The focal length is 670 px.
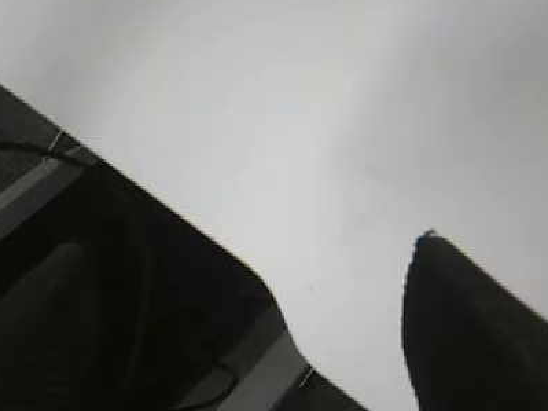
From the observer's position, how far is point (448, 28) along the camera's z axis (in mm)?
269

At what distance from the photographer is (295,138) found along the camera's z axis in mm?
296

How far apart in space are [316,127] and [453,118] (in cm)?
5.7

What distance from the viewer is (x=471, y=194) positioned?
27.8 centimetres

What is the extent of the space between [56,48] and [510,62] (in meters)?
0.22

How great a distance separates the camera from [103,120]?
0.33 metres

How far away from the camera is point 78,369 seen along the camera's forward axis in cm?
11.0

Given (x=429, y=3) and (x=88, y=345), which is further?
(x=429, y=3)

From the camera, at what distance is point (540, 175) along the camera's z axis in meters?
0.27

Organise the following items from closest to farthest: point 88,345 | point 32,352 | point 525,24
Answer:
point 32,352
point 88,345
point 525,24

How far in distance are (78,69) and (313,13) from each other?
126 mm

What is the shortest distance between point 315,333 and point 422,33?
13.9cm

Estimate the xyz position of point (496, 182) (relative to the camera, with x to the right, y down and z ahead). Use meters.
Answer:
(0.089, -0.010, 0.274)

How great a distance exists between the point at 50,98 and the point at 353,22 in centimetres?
16.2

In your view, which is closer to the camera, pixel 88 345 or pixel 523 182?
pixel 88 345

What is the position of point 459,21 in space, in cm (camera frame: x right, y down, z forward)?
(7.4, -7.4, 26.8)

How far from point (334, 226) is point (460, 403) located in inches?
7.85

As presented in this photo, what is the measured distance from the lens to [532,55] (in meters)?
0.26

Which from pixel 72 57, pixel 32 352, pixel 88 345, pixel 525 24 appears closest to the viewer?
pixel 32 352

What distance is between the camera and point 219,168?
0.31 meters

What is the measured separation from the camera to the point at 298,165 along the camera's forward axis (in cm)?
29.7

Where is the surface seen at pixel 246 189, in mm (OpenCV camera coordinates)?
(-13, -8, 308)
